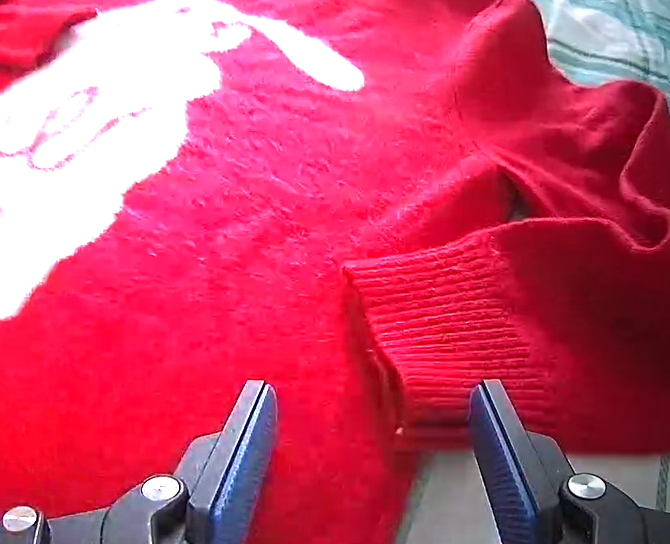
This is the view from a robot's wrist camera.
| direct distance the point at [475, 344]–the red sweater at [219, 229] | 8.9 cm. |
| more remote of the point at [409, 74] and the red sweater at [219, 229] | The point at [409, 74]. |
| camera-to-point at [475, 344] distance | 13.9 cm. |
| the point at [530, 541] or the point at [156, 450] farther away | The point at [156, 450]. |
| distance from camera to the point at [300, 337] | 14.2 cm. |
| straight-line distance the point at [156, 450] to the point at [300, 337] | 5.2 cm. |
